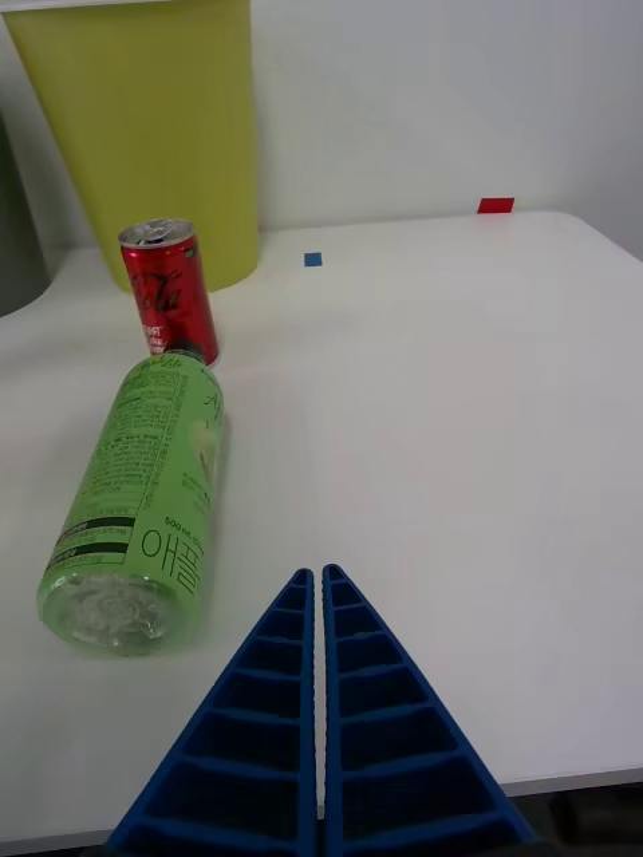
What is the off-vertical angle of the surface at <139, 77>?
11°.
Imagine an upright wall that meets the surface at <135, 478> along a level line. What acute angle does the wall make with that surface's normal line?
11°.
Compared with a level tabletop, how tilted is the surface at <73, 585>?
85°.
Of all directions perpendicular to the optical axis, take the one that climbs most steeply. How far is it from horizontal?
50°.
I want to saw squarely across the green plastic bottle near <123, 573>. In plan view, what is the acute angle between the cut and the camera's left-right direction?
1°.
